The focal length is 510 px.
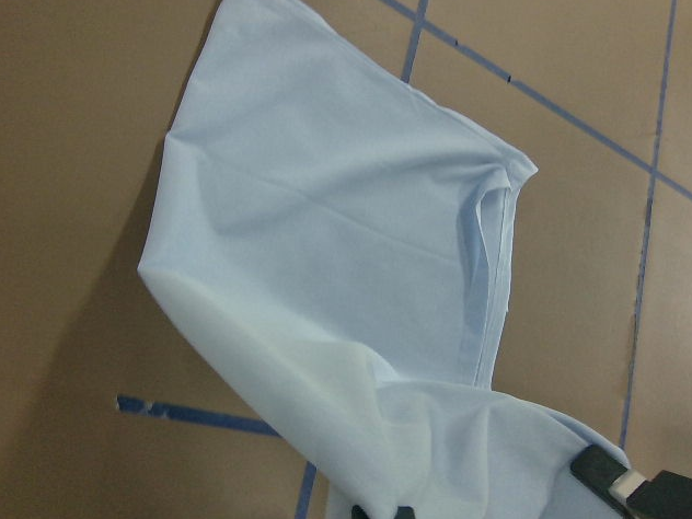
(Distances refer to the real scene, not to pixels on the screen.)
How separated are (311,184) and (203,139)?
0.095 meters

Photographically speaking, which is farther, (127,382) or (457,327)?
(457,327)

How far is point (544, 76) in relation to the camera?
24.01 inches

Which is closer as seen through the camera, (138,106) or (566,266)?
(138,106)

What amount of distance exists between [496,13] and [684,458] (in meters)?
0.619

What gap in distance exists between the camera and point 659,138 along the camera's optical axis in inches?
28.17

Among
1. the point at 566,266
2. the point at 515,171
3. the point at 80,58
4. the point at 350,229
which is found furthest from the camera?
the point at 566,266

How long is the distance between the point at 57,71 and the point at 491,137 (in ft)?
1.315

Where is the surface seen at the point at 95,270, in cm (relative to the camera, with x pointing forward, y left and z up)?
(34.3, 16.8, -0.8)

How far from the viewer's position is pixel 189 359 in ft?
1.200

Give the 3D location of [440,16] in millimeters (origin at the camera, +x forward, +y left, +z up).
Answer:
(540, -100, 257)

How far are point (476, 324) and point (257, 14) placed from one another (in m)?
0.348

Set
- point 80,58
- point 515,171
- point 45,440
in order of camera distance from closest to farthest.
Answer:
point 45,440
point 80,58
point 515,171

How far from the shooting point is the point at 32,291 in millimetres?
325

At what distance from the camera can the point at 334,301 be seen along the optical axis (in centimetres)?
43.7

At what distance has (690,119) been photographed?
2.471ft

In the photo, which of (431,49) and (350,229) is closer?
(350,229)

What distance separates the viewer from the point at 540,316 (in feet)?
1.876

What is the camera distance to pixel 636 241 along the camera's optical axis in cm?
67.5

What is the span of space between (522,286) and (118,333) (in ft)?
1.352

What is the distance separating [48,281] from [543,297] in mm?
486

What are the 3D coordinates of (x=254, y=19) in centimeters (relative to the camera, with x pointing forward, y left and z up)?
(41.6, 7.4, 19.6)

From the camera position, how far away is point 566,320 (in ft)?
1.945
